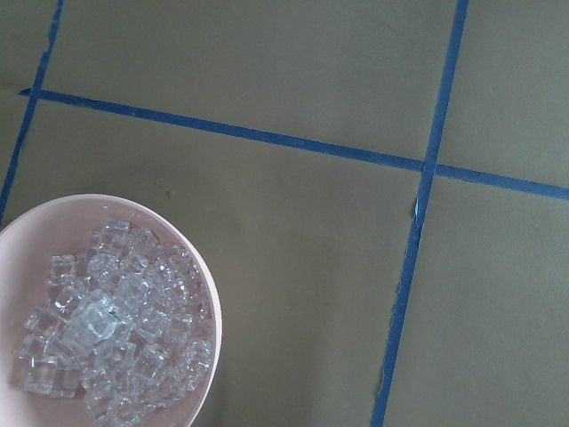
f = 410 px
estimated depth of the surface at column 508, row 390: 346 mm
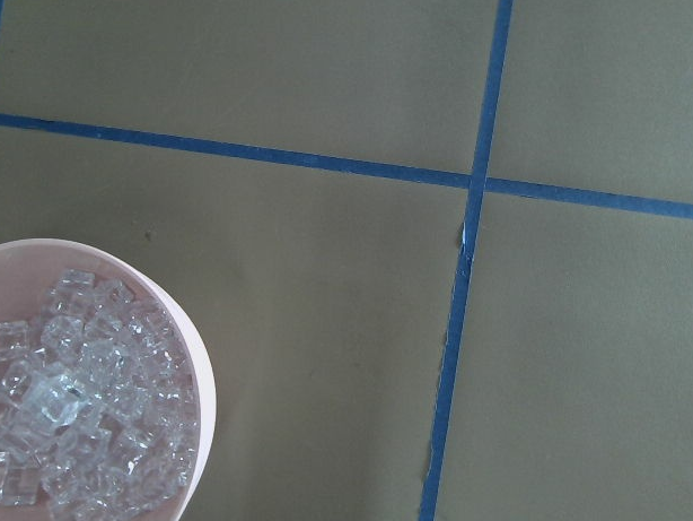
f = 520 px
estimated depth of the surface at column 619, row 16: 368 mm
